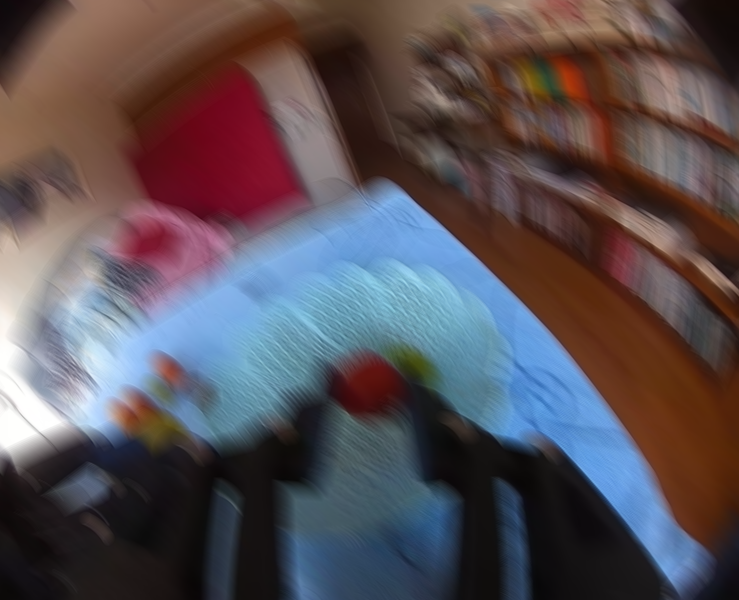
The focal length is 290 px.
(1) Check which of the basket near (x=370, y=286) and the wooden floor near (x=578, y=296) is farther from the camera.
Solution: The wooden floor.
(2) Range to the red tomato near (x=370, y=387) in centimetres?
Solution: 11.0 cm.
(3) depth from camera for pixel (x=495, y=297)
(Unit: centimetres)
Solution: 25.5 cm.
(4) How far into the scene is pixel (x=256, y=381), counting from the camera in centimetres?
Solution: 23.0 cm.
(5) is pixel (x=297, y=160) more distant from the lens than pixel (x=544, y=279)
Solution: Yep.
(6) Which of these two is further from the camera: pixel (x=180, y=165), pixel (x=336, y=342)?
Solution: Pixel (x=180, y=165).
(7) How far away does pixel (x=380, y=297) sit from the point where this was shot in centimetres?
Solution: 25.3 cm.
